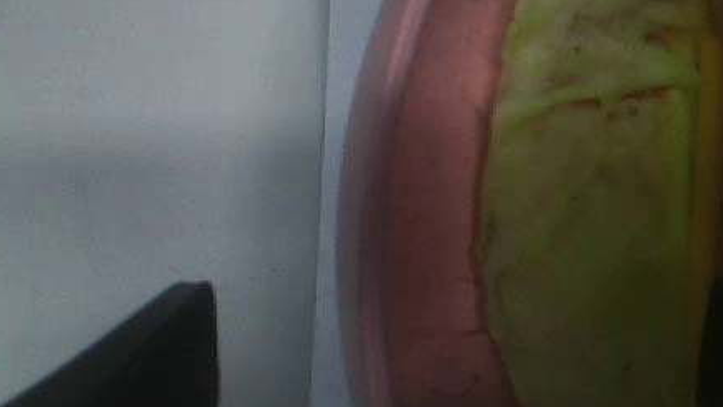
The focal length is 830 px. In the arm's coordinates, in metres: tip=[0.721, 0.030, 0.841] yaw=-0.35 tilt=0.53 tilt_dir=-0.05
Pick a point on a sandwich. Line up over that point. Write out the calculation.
Sandwich: pixel (628, 159)
Spot straight below the gripper: (263, 182)
Offset right in the image ≈ 0.052 m
Offset up in the image ≈ 0.015 m
Image right, in the arm's axes = (cos(yaw), sin(yaw)) = (cos(-0.35), sin(-0.35)) = (0.939, -0.343)
Image up, in the arm's axes = (-sin(yaw), cos(yaw)) = (0.343, 0.939)
Move = offset right × image right + offset up × image up = 0.052 × (0.939, -0.343) + 0.015 × (0.343, 0.939) = (0.054, -0.004) m
Target = tip + move = (0.721, 0.030) + (0.054, -0.004) = (0.775, 0.026) m
Distance to move = √(0.054² + (-0.004)²) = 0.054 m
Lined up already (within 0.02 m)? 0.054 ≥ 0.02, so no
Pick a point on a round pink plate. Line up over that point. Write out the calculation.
Round pink plate: pixel (430, 309)
Spot straight below the gripper: (263, 182)
Offset right in the image ≈ 0.011 m
Offset up in the image ≈ -0.010 m
Image right, in the arm's axes = (cos(yaw), sin(yaw)) = (cos(-0.35), sin(-0.35)) = (0.939, -0.343)
Image up, in the arm's axes = (-sin(yaw), cos(yaw)) = (0.343, 0.939)
Move = offset right × image right + offset up × image up = 0.011 × (0.939, -0.343) + (-0.010) × (0.343, 0.939) = (0.007, -0.013) m
Target = tip + move = (0.721, 0.030) + (0.007, -0.013) = (0.728, 0.017) m
Distance to move = √(0.007² + (-0.013)²) = 0.015 m
Lined up already (within 0.02 m)? 0.015 < 0.02, so yes
